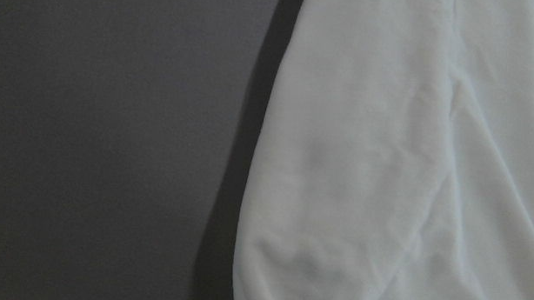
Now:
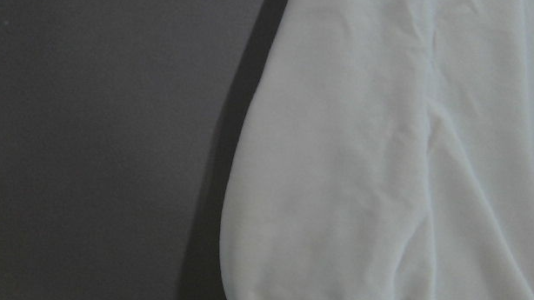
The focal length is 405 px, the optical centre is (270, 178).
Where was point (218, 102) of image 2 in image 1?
[251, 59]
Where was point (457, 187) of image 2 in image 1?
[476, 147]
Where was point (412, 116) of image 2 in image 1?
[434, 78]
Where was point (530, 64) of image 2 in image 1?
out of view
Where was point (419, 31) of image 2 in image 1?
out of view
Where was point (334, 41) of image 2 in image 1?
[361, 2]
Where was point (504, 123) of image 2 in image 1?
[519, 88]
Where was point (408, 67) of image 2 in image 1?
[430, 30]
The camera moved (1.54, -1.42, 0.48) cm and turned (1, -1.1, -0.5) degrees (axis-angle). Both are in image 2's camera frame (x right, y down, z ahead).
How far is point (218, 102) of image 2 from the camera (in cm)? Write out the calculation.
In image 1: (251, 59)
Lens distortion: small
Corrected for the turn = (251, 59) rotated by (-1, 1.1, 0.5) degrees = (260, 67)
Shift in x = 260 - 218 = 42 px
Pixels from centre = 260 - 270 = -10 px
Depth = (focal length * move right - pixels from centre * move ahead) / shift = (405 * 1.54 - (-10) * 0.48) / 42 = (623.7 - (-4.8)) / 42 = 628.5 / 42 = 15.0 cm
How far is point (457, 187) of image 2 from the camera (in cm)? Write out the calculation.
In image 1: (476, 147)
Lens distortion: small
Corrected for the turn = (476, 147) rotated by (-1, 1.1, 0.5) degrees = (486, 156)
Shift in y = 156 - 187 = -31 px
Pixels from centre = 156 - 178 = -22 px
Depth = (focal length * move down - pixels from centre * move ahead) / shift = (405 * (-1.42) - (-22) * 0.48) / (-31) = (-575.1 - (-10.56)) / (-31) = -564.54 / (-31) = 18.2 cm
